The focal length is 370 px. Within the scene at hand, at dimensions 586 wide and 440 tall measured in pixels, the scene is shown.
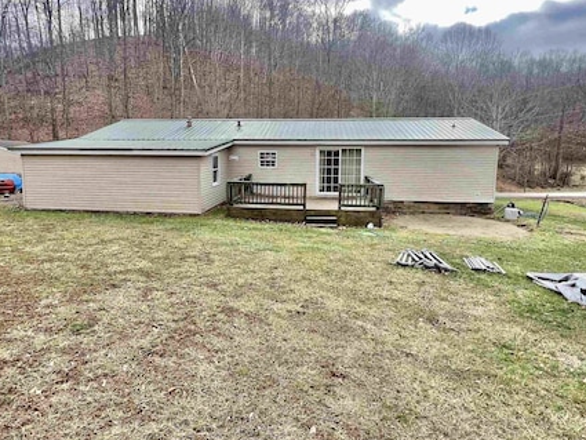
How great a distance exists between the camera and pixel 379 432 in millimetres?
3194

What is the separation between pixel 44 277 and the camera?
5990 mm

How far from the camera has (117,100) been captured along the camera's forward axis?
29087mm

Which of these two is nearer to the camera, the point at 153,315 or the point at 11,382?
the point at 11,382

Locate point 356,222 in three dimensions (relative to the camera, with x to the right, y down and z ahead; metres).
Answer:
(2.02, 0.04, 12.09)

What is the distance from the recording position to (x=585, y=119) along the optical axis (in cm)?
3646

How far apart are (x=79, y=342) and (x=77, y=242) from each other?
16.3 ft

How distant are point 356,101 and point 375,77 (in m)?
3.00

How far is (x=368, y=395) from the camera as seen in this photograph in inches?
145

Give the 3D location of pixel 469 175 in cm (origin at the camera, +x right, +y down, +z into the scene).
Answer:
(654, -171, 1401)

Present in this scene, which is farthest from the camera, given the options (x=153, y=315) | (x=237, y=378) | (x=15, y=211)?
(x=15, y=211)

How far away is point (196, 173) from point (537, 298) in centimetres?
936

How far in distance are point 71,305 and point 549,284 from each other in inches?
313

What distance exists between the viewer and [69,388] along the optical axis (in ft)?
11.1

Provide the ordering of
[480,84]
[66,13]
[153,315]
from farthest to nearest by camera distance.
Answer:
1. [480,84]
2. [66,13]
3. [153,315]

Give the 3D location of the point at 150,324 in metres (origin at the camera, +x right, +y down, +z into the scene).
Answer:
(-1.84, 1.33, 4.71)

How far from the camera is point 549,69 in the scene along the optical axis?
45.0 metres

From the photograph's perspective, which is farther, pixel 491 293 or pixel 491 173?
pixel 491 173

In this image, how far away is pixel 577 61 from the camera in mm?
46940

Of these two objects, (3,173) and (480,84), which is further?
(480,84)

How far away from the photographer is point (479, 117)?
31.7m

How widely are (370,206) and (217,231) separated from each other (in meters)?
5.26

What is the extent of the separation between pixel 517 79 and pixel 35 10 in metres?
46.9
